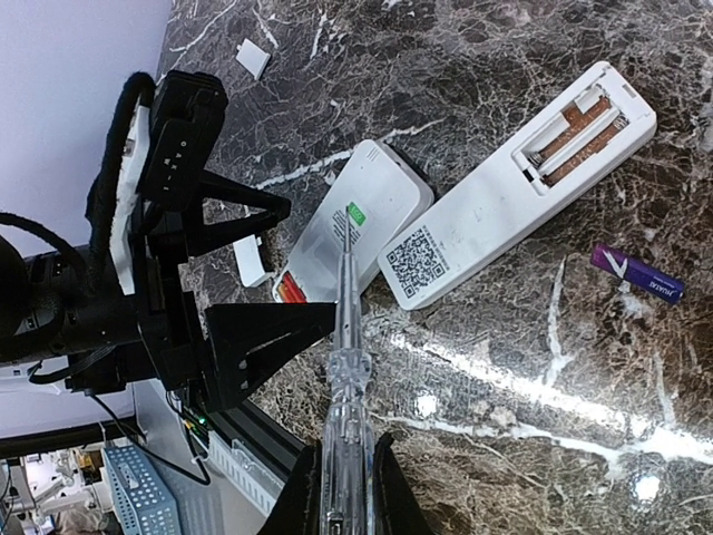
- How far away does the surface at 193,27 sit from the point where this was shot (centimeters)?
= 42.6
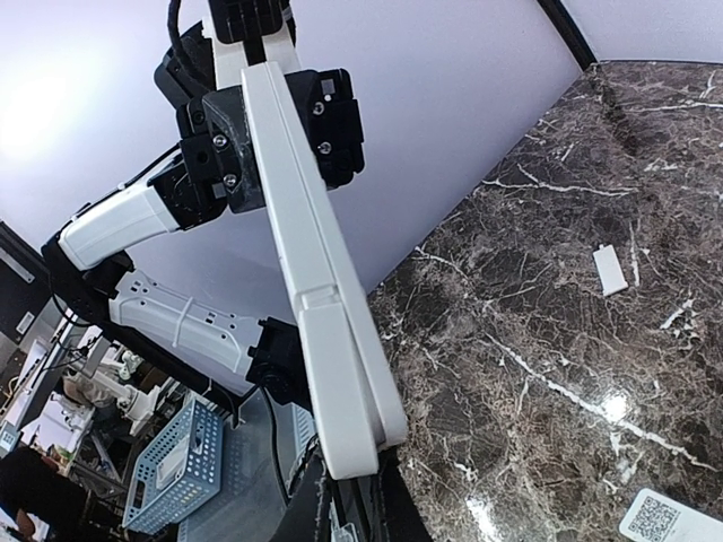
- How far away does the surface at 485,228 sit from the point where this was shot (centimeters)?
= 53.2
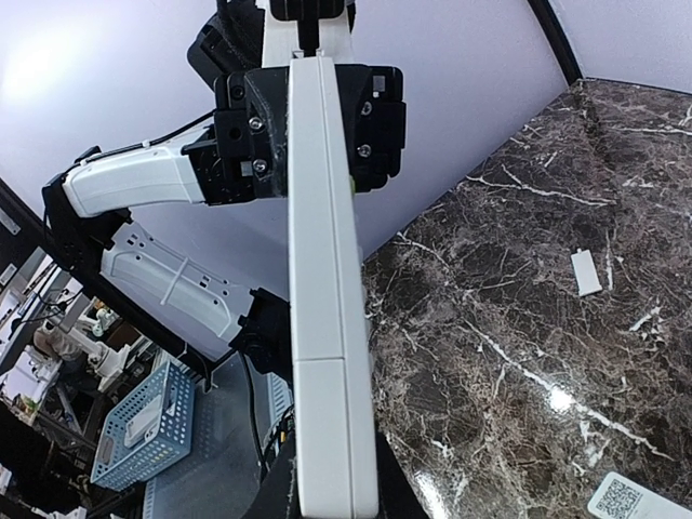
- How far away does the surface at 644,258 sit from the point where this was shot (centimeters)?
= 29.7
